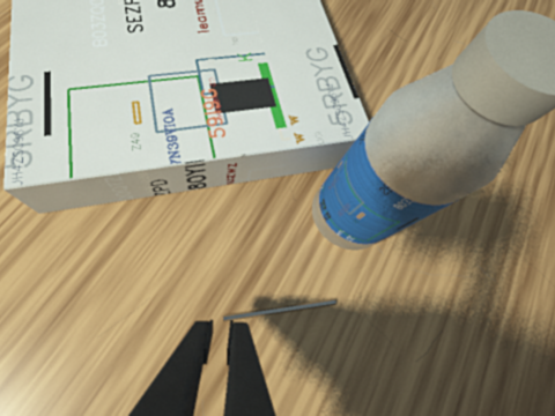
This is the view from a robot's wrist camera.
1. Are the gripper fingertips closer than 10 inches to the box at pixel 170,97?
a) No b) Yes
b) Yes
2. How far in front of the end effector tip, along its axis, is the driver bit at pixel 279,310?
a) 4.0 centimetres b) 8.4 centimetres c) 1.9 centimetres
a) 4.0 centimetres
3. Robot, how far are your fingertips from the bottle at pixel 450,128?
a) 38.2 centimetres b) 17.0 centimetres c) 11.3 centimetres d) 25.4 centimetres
c) 11.3 centimetres
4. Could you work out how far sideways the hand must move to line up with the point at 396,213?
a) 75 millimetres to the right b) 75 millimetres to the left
a) 75 millimetres to the right
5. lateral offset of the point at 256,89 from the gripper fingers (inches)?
0.6 inches to the right.
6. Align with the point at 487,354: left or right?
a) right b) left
a) right
